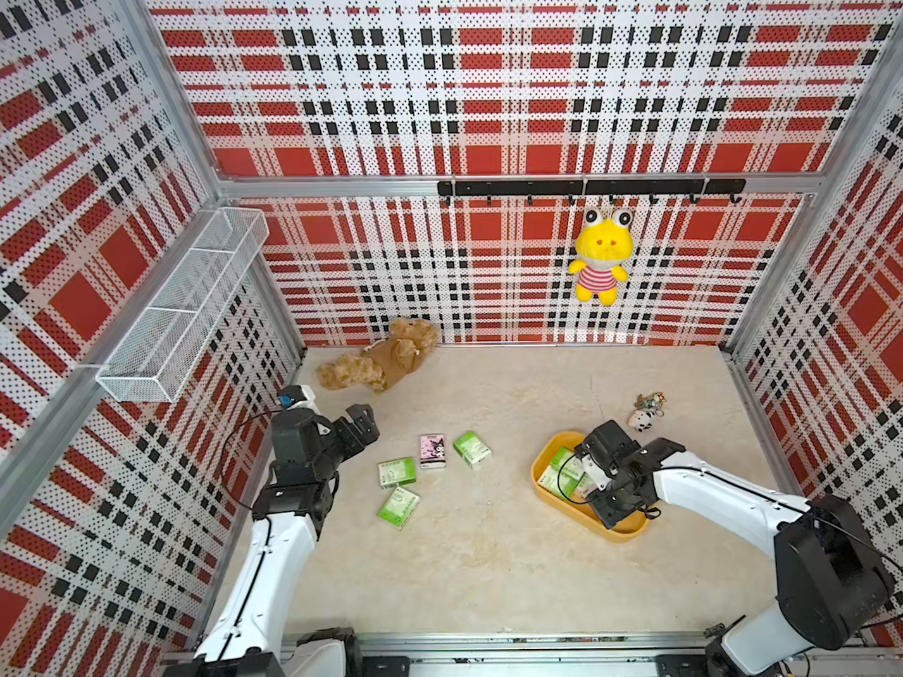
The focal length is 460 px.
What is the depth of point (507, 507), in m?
0.96
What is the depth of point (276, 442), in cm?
59.6
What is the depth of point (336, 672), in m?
0.62
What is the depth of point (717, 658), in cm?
66.5
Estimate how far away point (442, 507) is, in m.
0.96
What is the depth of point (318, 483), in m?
0.63
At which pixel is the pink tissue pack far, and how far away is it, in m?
(432, 447), 1.013 m
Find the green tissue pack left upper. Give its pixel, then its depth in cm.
(398, 471), 97.3 cm
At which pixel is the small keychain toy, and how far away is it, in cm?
(640, 418), 106.9 cm
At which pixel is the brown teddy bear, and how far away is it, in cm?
(409, 341), 106.9 cm
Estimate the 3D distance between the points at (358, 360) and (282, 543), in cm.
55.2
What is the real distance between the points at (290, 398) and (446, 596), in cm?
44.5
